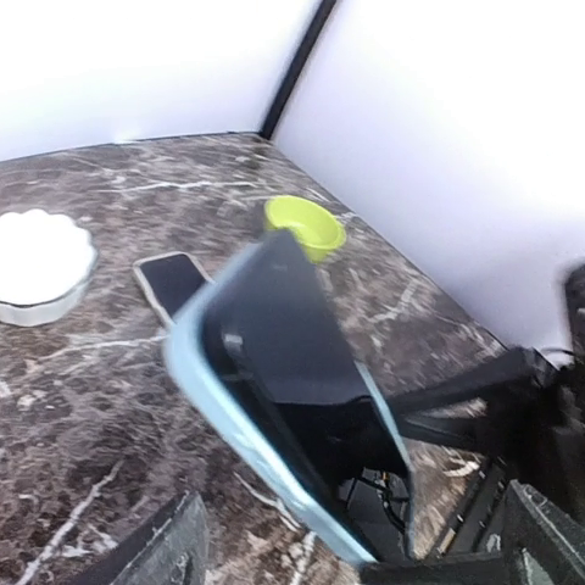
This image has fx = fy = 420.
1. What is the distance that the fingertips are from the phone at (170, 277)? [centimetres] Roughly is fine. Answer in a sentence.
The gap from the gripper tips to the phone at (170, 277) is around 40 cm.
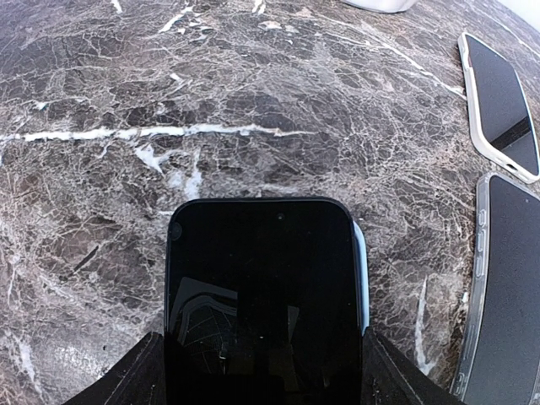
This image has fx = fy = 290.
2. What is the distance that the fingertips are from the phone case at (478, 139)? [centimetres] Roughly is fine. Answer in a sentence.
The gap from the gripper tips to the phone case at (478, 139) is around 19 cm.
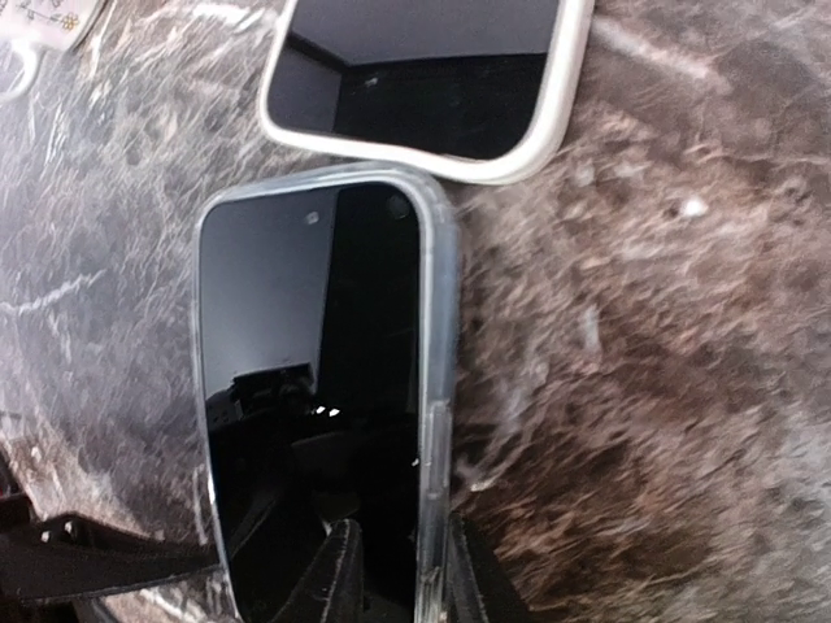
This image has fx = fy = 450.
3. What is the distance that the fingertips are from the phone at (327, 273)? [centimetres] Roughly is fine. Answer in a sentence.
The gap from the gripper tips to the phone at (327, 273) is around 6 cm.
